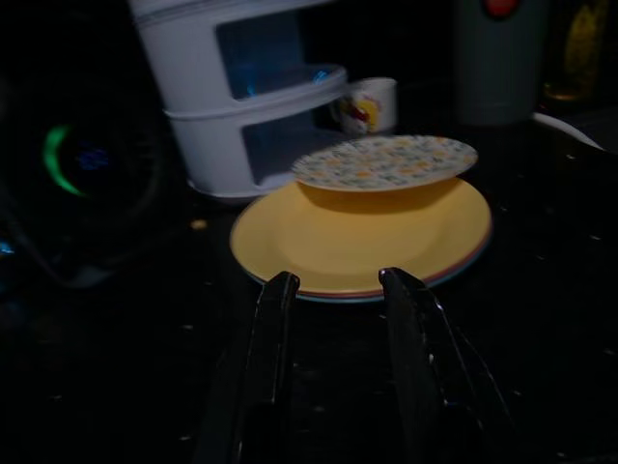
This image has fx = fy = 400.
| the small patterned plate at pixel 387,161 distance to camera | 17.1 inches |
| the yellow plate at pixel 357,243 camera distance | 13.3 inches |
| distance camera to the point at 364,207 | 15.1 inches |
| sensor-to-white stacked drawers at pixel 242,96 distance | 17.1 inches |
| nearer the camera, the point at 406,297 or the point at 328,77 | the point at 406,297 |
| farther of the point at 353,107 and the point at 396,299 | the point at 353,107 |
